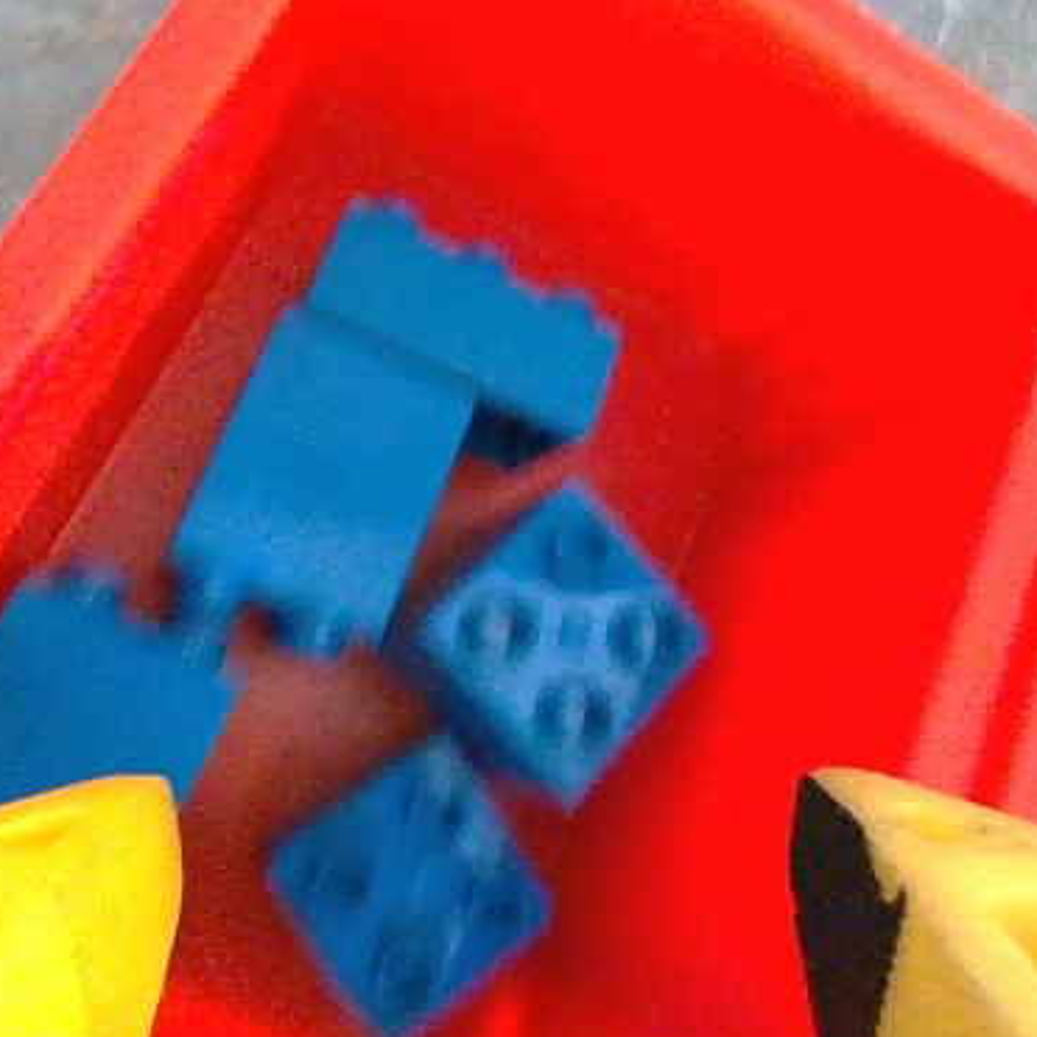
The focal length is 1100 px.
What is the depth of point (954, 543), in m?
0.136
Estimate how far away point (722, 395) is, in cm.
21.2
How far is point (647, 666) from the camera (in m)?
0.154
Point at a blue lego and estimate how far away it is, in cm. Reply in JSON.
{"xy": [412, 895], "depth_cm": 15.2}
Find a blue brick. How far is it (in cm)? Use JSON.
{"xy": [563, 638], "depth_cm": 15.1}
